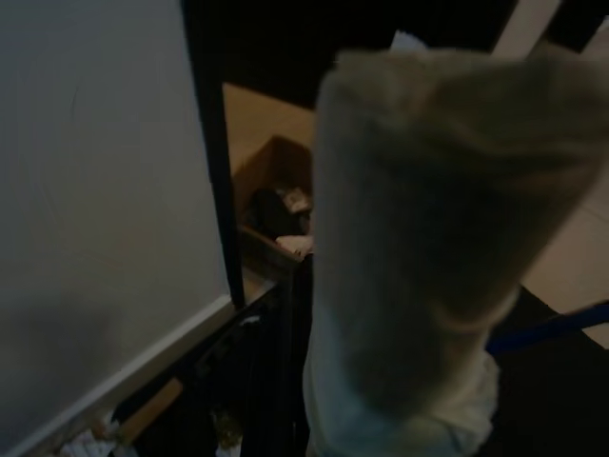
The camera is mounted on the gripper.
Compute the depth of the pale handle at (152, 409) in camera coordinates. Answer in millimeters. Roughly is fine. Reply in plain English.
The z-distance from the camera to the pale handle at (152, 409) is 753 millimetres.
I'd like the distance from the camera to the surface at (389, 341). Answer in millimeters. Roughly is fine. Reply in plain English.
Looking through the camera, the surface at (389, 341) is about 69 millimetres away.
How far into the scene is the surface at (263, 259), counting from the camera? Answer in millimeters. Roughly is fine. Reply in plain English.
By my estimate, the surface at (263, 259) is 872 millimetres from the camera.
